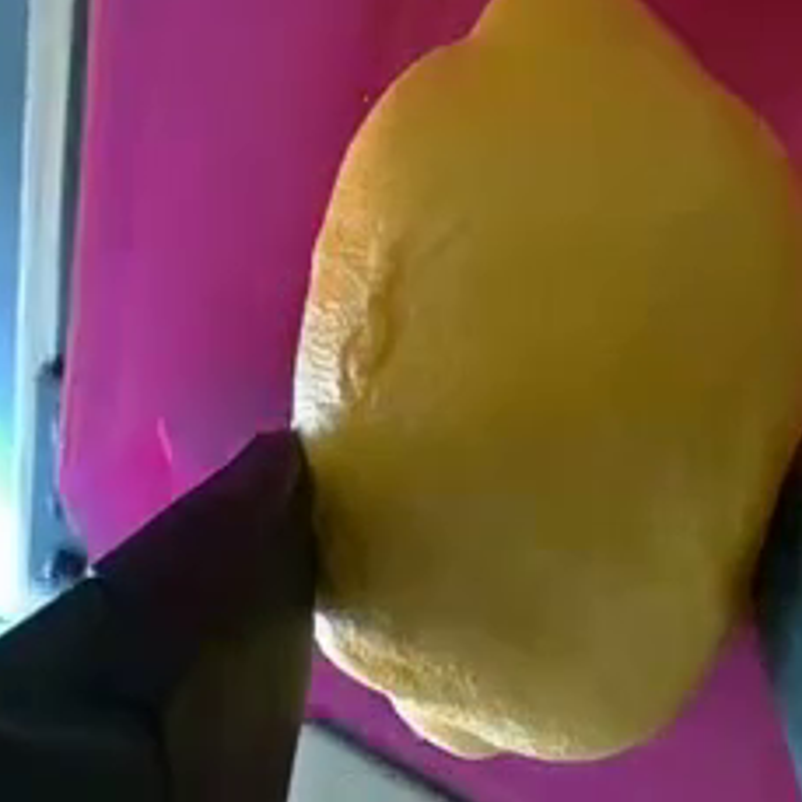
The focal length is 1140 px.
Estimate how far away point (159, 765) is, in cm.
5.9
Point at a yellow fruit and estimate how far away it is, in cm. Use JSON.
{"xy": [558, 334], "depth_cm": 8.6}
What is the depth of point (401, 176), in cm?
8.9
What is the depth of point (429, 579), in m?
0.092
